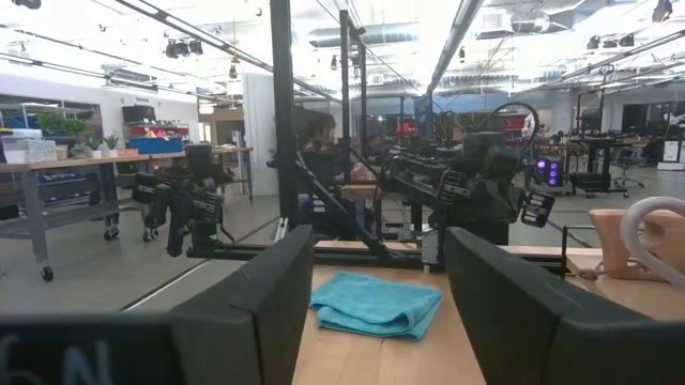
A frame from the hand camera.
(1) I need to know: is the spot at pixel 280,62 nearer the camera than the spot at pixel 319,56 is? Answer in JSON.
Solution: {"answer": true}
(2) Ranking the spot at pixel 541,209 and the spot at pixel 286,330 by distance from the camera, which comes out farther? Answer in JSON.
Solution: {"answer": "spot at pixel 541,209"}
(3) Order the spot at pixel 655,158 and the spot at pixel 63,216 by distance to the camera: which is closest? Answer in JSON.
Solution: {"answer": "spot at pixel 63,216"}
(4) i need the depth for the spot at pixel 369,178
Use m. Answer in JSON.
Solution: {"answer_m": 1.94}
(5) So how far is the spot at pixel 369,178 from the spot at pixel 655,158 in m? Answer in JSON.
Solution: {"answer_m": 5.10}
